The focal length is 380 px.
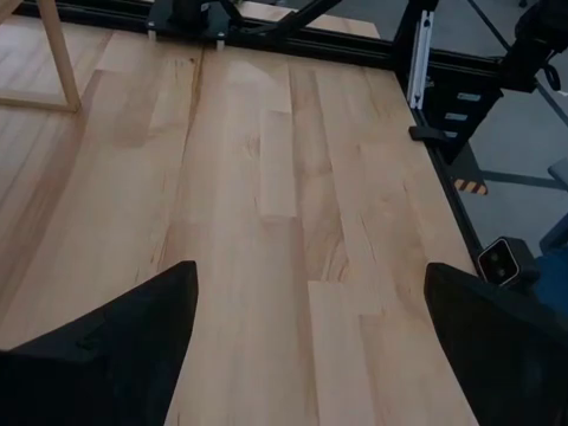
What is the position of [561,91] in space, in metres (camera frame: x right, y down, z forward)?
(2.082, -0.909, 2.844)

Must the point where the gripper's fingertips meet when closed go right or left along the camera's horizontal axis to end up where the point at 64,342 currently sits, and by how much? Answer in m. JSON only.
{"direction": "left", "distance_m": 0.045}

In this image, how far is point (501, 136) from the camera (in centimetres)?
227.1

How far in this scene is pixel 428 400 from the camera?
1.055ft

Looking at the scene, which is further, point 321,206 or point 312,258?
point 321,206

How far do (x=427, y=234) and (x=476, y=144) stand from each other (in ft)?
6.543

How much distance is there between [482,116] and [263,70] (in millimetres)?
451

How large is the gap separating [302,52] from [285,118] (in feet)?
0.611

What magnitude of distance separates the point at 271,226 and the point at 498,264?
0.778ft

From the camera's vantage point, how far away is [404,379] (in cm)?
33.0

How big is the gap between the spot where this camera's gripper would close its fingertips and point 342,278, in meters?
0.284

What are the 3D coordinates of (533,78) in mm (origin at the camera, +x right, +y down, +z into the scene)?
(466, -251, 711)

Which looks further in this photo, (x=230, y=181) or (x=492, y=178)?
(x=492, y=178)

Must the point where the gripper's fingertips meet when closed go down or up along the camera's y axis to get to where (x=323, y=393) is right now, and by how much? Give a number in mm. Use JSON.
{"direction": "down", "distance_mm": 127}

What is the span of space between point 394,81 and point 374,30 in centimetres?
18.1

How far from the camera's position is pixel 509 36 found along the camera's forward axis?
10.838 ft

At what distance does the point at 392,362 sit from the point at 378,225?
0.157 m

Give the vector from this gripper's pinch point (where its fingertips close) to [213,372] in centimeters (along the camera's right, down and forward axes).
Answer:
(-6.7, 10.7, 19.5)

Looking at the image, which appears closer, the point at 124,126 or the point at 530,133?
the point at 124,126

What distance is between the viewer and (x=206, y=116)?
507 millimetres

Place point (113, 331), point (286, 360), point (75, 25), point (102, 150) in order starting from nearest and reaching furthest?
1. point (113, 331)
2. point (286, 360)
3. point (102, 150)
4. point (75, 25)

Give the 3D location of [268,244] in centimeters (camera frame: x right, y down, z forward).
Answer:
(-1.6, 3.2, 39.4)

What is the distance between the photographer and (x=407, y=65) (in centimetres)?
65.7

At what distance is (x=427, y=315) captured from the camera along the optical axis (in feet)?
1.232

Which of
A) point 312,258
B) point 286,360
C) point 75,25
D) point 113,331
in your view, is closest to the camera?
point 113,331

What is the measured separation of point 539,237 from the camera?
1763 millimetres

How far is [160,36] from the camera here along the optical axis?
60.6cm
